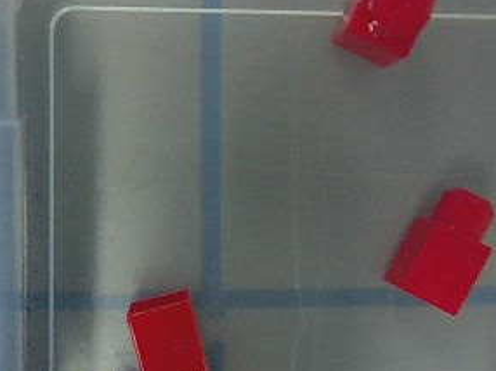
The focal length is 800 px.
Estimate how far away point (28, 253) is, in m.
0.403
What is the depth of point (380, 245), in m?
0.406
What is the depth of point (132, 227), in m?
0.403
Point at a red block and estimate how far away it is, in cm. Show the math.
Pixel: (441, 259)
Edges: (420, 297), (475, 195)
Span in pixels = √((475 − 420)² + (297 − 195)²) = 116 px
Real span ≈ 5.5 cm
Depth = focal length × real span ÷ span in pixels = 800 × 5.5 ÷ 116 = 37.9 cm
